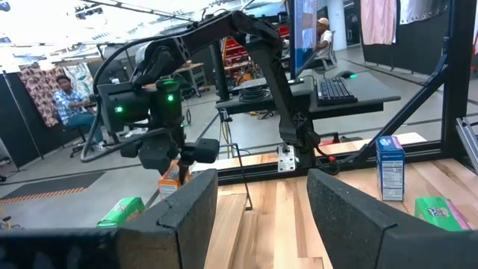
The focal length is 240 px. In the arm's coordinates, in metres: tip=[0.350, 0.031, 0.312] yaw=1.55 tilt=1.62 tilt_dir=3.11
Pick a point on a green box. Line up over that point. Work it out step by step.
Green box: pixel (128, 208)
Going straight down, the gripper lands: below the image
Offset right in the image ≈ -0.240 m
Offset up in the image ≈ 0.259 m
Image right, in the arm's axes = (cos(yaw), sin(yaw)) = (cos(1.55), sin(1.55)) = (0.021, 1.000)
Image up, in the arm's axes = (-sin(yaw), cos(yaw)) = (-1.000, 0.021)
Move = offset right * image right + offset up * image up = -0.240 * (0.021, 1.000) + 0.259 * (-1.000, 0.021) = (-0.264, -0.235) m
Goal = tip + move = (0.350, 0.031) + (-0.264, -0.235) = (0.086, -0.204) m
Distance to move = sqrt((-0.264)^2 + (-0.235)^2) = 0.353 m
Lined up before the move (within 0.02 m)? 0.353 >= 0.02, so no
